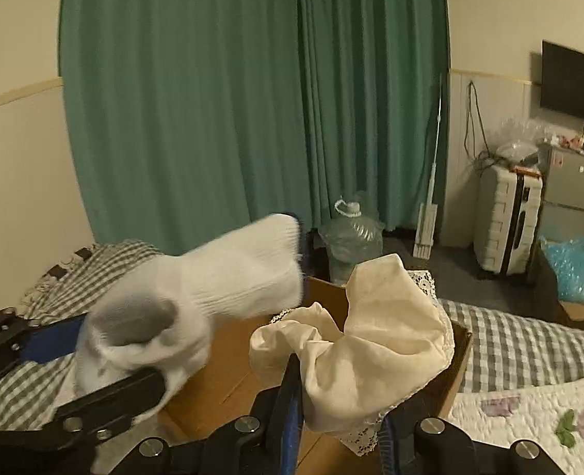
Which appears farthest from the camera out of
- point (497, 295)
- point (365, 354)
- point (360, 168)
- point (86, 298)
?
point (360, 168)

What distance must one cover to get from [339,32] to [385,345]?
83.84 inches

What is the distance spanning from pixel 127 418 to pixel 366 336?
0.091 meters

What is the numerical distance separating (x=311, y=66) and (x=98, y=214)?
5.201 feet

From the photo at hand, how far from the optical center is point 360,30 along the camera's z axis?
1662 mm

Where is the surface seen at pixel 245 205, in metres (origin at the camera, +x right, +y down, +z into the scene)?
(-0.224, -0.155, 1.520)

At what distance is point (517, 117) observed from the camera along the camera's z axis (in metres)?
1.420

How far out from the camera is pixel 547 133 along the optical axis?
1298 mm

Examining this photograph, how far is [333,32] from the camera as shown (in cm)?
173.3

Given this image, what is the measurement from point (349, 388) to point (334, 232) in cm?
145.2

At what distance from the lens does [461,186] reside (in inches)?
69.05

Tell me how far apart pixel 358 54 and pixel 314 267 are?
53.54 inches

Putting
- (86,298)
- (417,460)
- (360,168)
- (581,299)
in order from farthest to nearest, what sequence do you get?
(360,168) > (581,299) > (86,298) > (417,460)

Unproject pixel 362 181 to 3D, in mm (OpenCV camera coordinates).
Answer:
(460, -377, 2065)

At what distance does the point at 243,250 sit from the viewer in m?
0.133

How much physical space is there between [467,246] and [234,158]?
5.036ft

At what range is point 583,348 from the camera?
0.256 meters

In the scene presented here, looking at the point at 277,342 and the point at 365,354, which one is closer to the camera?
the point at 365,354

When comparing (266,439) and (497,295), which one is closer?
(266,439)

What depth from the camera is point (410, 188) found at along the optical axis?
1.957 meters

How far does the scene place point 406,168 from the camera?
1929 mm

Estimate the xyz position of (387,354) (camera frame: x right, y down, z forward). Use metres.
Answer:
(0.025, 0.031, 0.078)

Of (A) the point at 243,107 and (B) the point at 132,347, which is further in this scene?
(A) the point at 243,107
